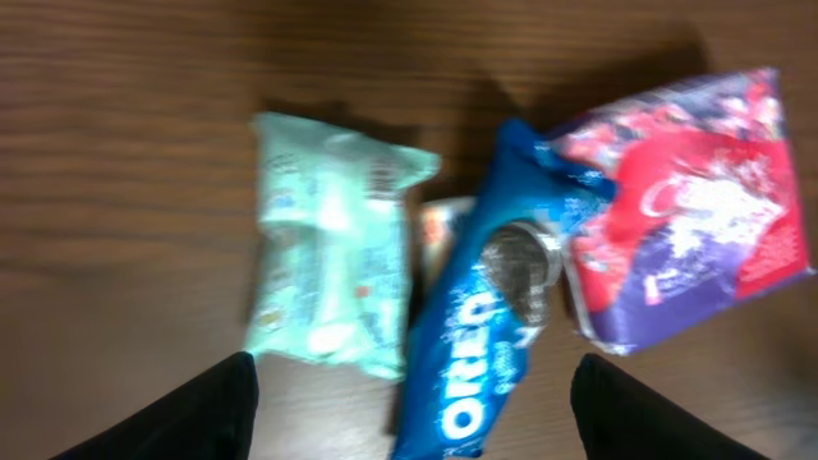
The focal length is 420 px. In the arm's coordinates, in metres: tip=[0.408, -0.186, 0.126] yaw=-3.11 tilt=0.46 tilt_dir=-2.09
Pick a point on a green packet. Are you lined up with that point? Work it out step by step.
Green packet: pixel (336, 178)
Going straight down, the gripper lands at: (353, 285)
Offset right in the picture ~ -0.008 m
Offset up in the picture ~ 0.049 m
Picture right, in the arm's axes = (cos(yaw), sin(yaw)) = (cos(-3.11), sin(-3.11)) = (-1.000, -0.032)
Picture up, in the arm's axes = (-sin(yaw), cos(yaw)) = (0.032, -1.000)
Move = offset right * picture right + offset up * picture up = -0.008 * (-1.000, -0.032) + 0.049 * (0.032, -1.000) = (0.010, -0.049) m
Target = tip + move = (0.408, -0.186) + (0.010, -0.049) = (0.418, -0.235) m
Distance to move = sqrt(0.010**2 + (-0.049)**2) = 0.050 m
Lined up (within 0.02 m)? 0.050 >= 0.02, so no
